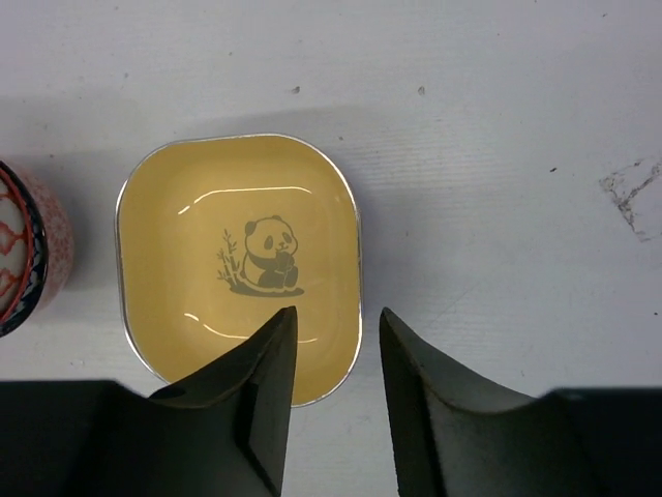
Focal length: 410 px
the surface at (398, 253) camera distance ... 0.25 metres
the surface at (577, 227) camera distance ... 0.24 metres
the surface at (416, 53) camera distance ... 0.24 metres
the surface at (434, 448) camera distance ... 0.06 metres
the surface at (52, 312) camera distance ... 0.29 metres
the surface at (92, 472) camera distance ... 0.04 metres
